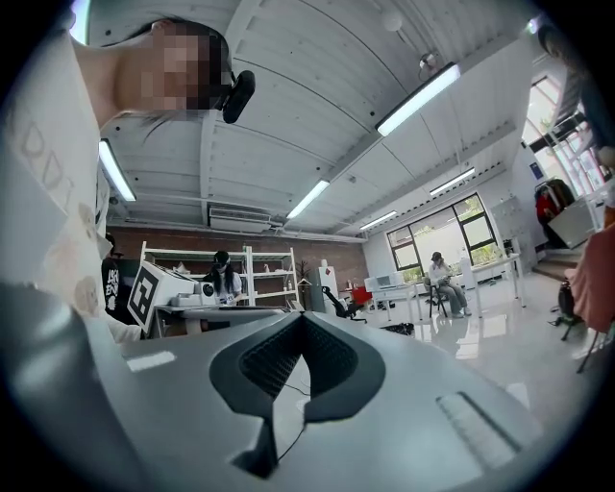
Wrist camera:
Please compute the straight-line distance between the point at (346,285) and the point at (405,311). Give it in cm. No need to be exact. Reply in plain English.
roughly 218 centimeters
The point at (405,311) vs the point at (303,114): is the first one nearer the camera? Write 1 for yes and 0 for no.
0
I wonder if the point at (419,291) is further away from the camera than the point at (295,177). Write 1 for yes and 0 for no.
1
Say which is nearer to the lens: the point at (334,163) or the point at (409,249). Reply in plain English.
It looks like the point at (334,163) is nearer.
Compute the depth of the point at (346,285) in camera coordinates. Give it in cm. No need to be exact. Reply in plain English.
About 488 centimeters from the camera.
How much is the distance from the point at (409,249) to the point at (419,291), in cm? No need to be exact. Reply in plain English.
Just about 155 centimeters.
